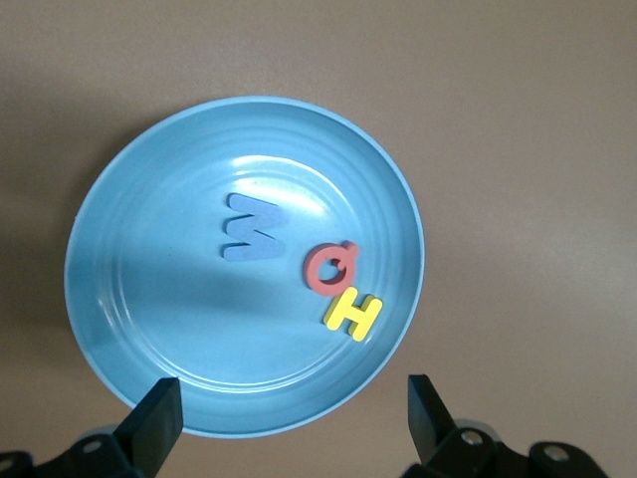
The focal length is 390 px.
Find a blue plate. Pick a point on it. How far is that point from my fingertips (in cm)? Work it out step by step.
Where the fingertips would meet: pixel (295, 380), depth ≈ 16.4 cm
Blue plate: pixel (197, 229), depth ≈ 21.2 cm
Forward = object depth - fingertip depth = 21.2 - 16.4 = 4.8 cm
Right of the fingertips ≈ -5.7 cm
Down from the fingertips ≈ -6.6 cm
Distance = sqrt(forward^2 + right^2 + down^2) = sqrt(4.8^2 + (-5.7)^2 + (-6.6)^2) = 10.0 cm
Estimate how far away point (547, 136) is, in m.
0.285
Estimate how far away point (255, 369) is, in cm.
24.2
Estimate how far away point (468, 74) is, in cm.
25.1
